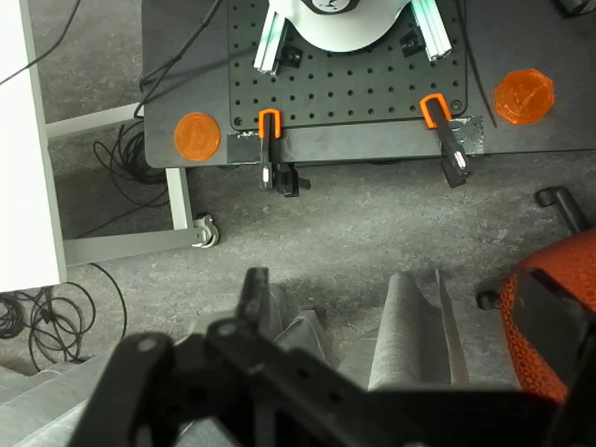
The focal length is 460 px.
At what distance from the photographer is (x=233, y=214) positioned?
1.360 metres

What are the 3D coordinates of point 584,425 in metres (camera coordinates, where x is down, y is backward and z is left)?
(0.033, -0.075, -0.047)

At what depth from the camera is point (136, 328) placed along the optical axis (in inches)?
57.56

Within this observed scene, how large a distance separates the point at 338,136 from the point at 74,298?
1269mm

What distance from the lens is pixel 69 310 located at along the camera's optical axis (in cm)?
152.7

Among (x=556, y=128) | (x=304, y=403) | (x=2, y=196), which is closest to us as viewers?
(x=304, y=403)

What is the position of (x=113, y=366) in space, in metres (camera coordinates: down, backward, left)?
(0.032, -0.101, 0.041)

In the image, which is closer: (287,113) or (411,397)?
(411,397)

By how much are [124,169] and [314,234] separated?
65.3 cm

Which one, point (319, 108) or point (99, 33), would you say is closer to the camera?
point (319, 108)

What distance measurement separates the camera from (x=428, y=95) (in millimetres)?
560

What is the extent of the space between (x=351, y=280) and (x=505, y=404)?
1.192m

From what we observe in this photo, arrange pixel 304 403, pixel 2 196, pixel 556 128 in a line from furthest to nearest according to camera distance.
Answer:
pixel 2 196
pixel 556 128
pixel 304 403

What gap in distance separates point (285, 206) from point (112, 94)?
0.702 metres

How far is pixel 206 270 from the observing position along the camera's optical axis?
4.557ft

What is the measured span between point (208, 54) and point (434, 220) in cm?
78.2

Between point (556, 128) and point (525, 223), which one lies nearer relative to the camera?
point (556, 128)

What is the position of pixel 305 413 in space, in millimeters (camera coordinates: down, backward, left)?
(34, -82, -1)

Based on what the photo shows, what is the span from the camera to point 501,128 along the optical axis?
546mm

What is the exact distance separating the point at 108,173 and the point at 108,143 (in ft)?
0.313

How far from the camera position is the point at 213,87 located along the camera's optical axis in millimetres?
642

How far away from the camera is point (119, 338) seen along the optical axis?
1.481 meters

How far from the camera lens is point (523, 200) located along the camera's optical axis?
1.150 m
